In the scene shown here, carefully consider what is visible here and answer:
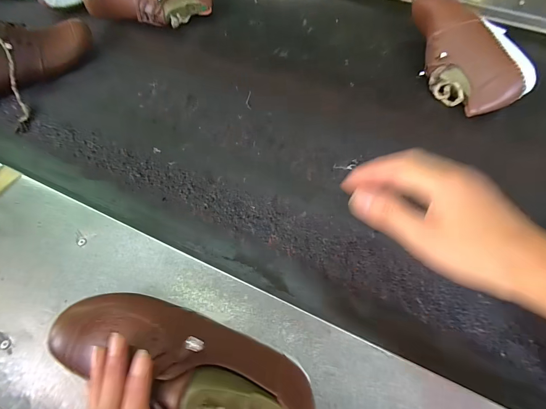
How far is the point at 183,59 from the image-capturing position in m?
0.58

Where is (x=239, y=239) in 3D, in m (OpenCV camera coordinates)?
(-0.048, 0.049, 0.415)

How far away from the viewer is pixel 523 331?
0.38 metres

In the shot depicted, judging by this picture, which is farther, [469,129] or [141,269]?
[469,129]

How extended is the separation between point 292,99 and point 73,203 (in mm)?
385

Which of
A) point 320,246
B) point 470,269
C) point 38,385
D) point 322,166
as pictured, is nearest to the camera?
point 470,269

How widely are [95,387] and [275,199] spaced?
30.7 centimetres

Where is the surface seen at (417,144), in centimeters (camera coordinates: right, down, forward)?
(22.5, -9.3, 51.3)

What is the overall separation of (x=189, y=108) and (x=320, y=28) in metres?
0.33

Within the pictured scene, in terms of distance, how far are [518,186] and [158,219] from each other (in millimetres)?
517

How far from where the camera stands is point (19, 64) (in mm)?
498

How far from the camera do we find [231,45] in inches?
24.17

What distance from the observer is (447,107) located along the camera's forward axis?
0.56 meters

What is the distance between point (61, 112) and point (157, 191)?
255 millimetres

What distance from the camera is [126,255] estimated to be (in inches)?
13.99

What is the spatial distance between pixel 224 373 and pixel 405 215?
201 millimetres

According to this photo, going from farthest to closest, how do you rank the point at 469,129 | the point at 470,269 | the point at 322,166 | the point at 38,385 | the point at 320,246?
the point at 469,129
the point at 322,166
the point at 320,246
the point at 38,385
the point at 470,269

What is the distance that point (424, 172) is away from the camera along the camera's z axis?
0.28m

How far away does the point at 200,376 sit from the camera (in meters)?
0.23

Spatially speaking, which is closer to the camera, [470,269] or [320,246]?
[470,269]

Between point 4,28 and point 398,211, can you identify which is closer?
point 398,211

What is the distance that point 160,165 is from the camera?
467 millimetres

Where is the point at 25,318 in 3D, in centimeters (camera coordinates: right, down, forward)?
(-27.9, 12.9, 31.1)
